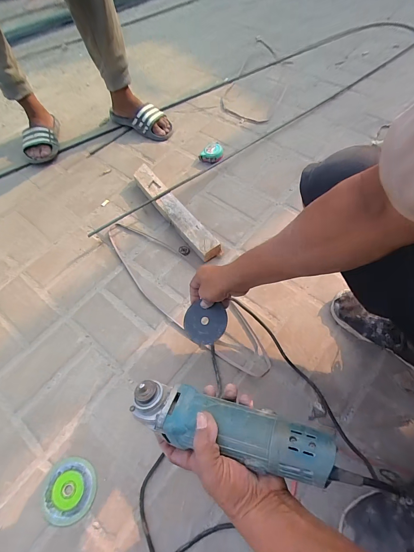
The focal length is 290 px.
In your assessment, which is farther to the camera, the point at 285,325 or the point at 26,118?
the point at 26,118

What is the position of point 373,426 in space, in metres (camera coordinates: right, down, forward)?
(0.336, 0.304, 0.579)

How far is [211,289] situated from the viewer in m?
0.512

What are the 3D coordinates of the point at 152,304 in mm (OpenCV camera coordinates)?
(-138, 72, 723)

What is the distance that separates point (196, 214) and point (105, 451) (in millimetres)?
623

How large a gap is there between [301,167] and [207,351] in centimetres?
66.7

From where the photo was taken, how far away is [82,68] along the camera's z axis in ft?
4.221

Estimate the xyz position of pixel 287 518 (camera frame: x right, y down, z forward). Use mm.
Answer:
(80, 240, 284)

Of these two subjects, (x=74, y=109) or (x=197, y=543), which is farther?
(x=74, y=109)

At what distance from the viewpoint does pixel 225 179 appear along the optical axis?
92.0 cm

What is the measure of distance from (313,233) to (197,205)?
551 mm

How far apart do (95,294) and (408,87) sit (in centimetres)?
136.0

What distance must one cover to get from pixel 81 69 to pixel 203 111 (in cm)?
64.9

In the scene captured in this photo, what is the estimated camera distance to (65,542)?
1.672 feet

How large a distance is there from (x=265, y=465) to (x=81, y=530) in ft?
1.444

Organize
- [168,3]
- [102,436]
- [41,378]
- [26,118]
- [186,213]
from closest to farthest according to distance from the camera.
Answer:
1. [102,436]
2. [41,378]
3. [186,213]
4. [26,118]
5. [168,3]

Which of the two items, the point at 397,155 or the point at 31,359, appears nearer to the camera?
the point at 397,155

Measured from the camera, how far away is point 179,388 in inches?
15.02

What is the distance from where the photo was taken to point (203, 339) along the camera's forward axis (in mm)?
573

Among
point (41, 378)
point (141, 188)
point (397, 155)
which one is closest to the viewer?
point (397, 155)

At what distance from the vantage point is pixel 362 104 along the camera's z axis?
1055mm

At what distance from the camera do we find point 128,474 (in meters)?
0.553

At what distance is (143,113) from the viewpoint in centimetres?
100.3
